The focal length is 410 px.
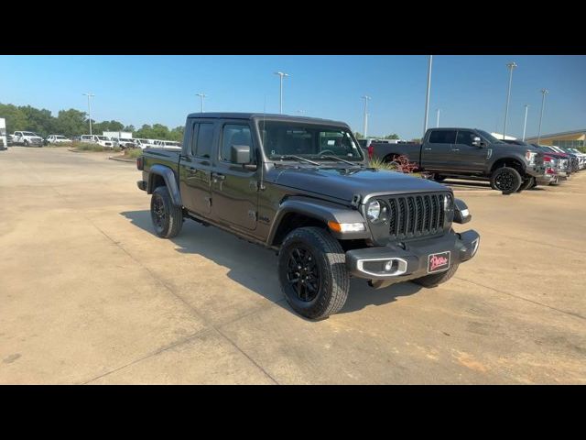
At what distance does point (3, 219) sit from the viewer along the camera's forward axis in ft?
24.3

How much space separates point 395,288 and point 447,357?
1.48 meters

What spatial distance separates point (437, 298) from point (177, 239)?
13.0 feet

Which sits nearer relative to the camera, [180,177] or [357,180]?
[357,180]

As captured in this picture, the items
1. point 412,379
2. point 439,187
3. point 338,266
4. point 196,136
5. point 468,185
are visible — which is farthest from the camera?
point 468,185

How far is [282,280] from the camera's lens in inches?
154

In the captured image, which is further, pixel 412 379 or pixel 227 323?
pixel 227 323

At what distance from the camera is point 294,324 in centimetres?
356

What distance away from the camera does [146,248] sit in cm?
576

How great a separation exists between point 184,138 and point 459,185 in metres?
11.8

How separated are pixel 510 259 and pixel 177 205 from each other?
478 centimetres

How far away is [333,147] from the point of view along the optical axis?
4941 millimetres

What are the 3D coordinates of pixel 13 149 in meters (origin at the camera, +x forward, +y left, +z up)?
(38.66, 26.54, 6.65)

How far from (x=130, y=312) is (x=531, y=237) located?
253 inches

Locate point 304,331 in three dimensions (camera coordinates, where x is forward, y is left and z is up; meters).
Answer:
(3.44, -0.10, -0.94)

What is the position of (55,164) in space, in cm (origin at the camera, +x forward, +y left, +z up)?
(2103, 1226, 286)

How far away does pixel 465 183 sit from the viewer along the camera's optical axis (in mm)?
15414

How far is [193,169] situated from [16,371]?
3343mm

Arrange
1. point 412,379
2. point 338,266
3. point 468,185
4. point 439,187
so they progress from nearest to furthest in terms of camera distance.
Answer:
point 412,379 → point 338,266 → point 439,187 → point 468,185

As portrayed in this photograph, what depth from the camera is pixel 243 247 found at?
5.99 meters

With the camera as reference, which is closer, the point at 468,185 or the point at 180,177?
the point at 180,177

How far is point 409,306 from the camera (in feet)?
13.2

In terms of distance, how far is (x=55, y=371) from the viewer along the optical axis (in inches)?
107
